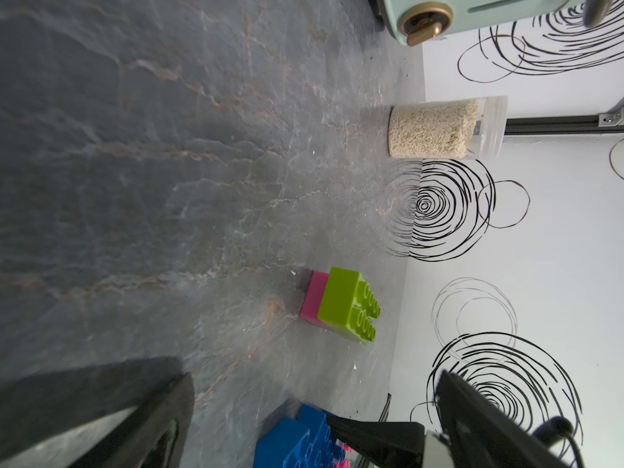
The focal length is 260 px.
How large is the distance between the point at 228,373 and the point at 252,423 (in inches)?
1.72

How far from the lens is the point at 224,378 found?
0.117 meters

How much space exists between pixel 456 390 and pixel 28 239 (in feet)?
0.390

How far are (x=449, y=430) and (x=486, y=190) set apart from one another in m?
0.771

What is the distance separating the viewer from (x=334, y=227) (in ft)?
0.696

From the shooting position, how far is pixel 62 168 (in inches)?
2.40

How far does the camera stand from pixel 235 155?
0.353 ft

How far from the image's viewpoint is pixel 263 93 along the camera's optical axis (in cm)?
11.8

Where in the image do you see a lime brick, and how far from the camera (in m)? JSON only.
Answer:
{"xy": [343, 304], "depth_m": 0.154}

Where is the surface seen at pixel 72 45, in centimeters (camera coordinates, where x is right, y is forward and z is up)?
(-5.4, 6.0, 4.0)

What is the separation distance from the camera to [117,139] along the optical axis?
0.070 m

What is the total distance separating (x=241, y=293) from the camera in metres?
0.121

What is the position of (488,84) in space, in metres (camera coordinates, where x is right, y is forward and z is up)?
(0.402, 0.594, 0.318)

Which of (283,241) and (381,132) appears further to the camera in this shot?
(381,132)

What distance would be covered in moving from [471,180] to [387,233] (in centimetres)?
47.1

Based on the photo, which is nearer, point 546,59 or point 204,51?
point 204,51

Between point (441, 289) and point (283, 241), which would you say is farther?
point (441, 289)

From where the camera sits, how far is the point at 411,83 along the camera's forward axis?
1.446ft
